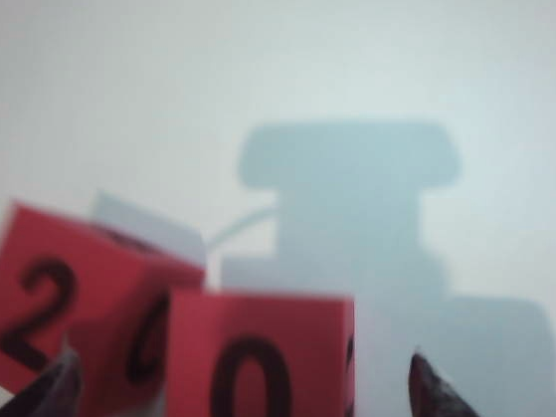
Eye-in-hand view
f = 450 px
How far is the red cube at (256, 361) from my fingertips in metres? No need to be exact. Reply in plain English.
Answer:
That's about 0.03 m.
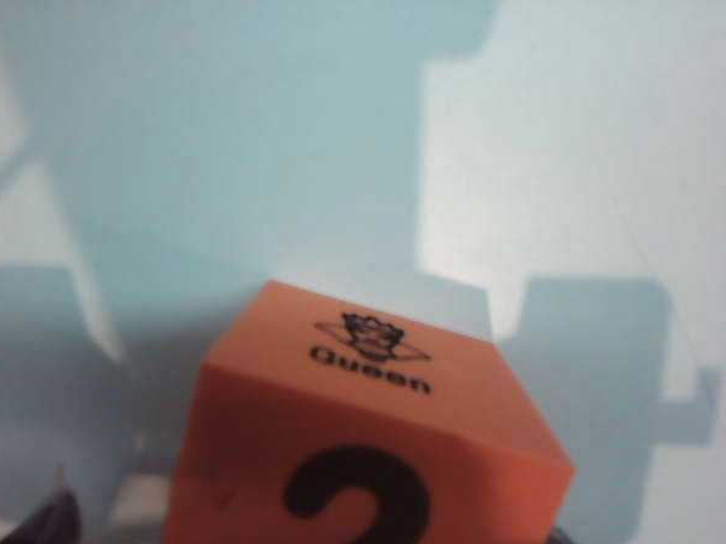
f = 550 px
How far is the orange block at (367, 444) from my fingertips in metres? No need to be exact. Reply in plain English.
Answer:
That's about 0.03 m.
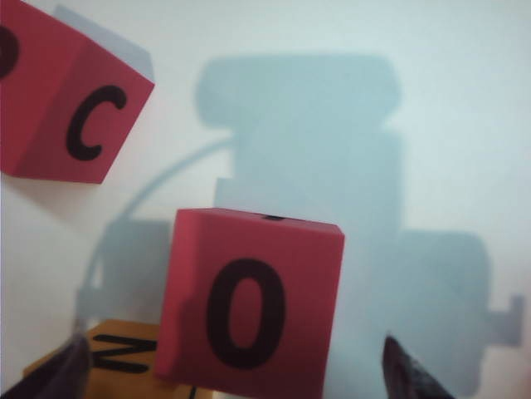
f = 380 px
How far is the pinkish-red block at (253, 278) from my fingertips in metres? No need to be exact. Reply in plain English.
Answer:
That's about 0.02 m.
